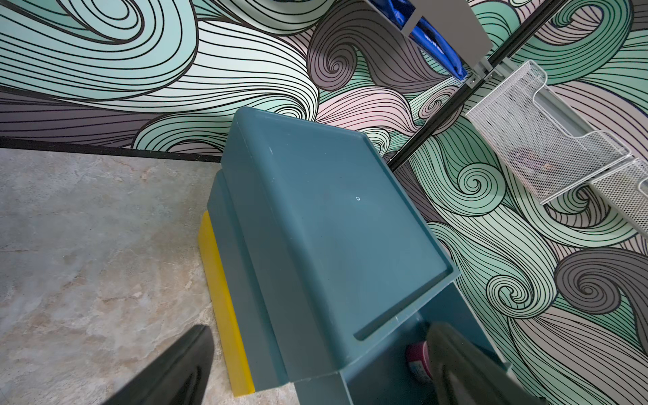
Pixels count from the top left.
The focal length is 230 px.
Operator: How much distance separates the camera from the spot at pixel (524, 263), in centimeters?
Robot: 61 centimeters.
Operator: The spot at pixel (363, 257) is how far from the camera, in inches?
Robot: 7 inches.
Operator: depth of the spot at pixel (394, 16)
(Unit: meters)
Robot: 0.24 meters.
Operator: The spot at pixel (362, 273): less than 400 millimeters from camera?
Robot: Yep.
